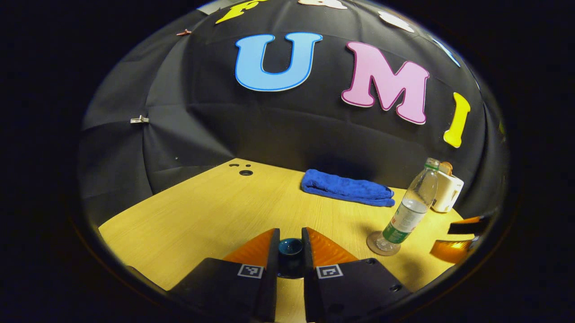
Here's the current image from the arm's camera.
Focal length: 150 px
Operator: Please report the distance between the lens and the surface at (x=345, y=135).
Robot: 19.5 in or so.
Operator: Please determine how far apart the surface at (x=203, y=223) and the surface at (x=296, y=134) are.
Robot: Approximately 17.9 in.
Operator: I'd like the distance from the camera to the surface at (x=268, y=68).
Robot: Around 15.9 in.
Operator: Tell me how far into the scene the surface at (x=296, y=134) sits, measured from the camera.
Robot: Maybe 21.4 in.
